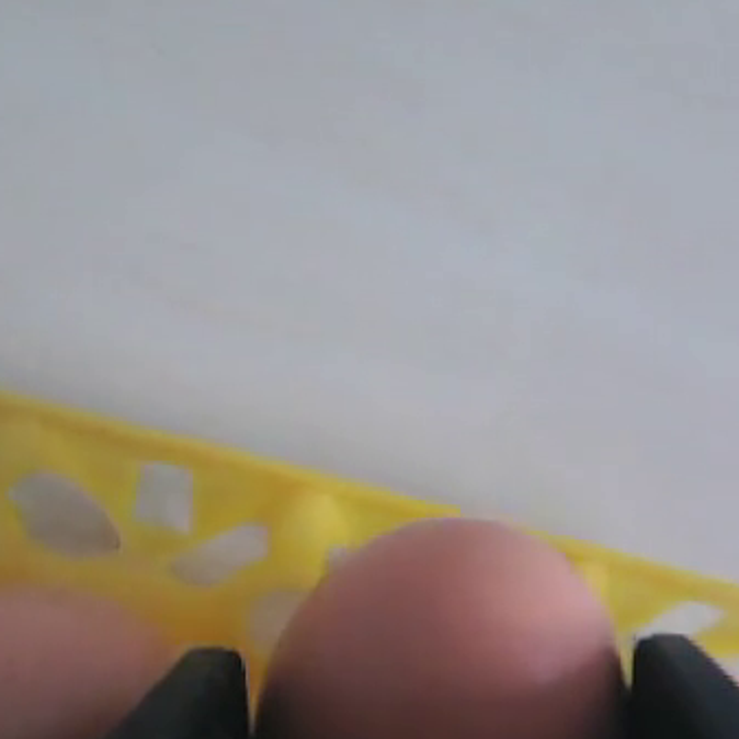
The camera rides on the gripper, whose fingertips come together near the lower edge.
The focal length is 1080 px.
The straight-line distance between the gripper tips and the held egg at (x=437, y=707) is 14 mm.
